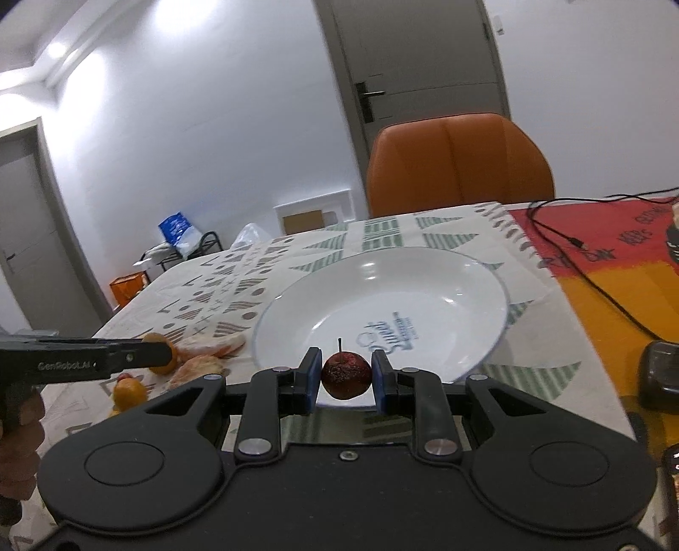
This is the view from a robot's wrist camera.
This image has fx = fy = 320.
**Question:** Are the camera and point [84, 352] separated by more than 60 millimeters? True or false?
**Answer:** true

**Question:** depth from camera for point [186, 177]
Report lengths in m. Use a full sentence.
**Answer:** The depth of point [186, 177] is 1.787 meters.

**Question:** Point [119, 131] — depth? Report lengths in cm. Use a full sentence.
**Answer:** Point [119, 131] appears at a camera distance of 163.8 centimeters.

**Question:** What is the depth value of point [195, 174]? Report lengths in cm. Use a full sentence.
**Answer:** Relative to the camera, point [195, 174] sits at a depth of 177.2 centimeters.

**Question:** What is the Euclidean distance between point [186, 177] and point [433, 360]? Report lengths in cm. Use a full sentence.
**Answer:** Point [433, 360] lies at a distance from point [186, 177] of about 205.5 centimeters.

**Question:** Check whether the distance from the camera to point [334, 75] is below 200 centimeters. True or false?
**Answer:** true

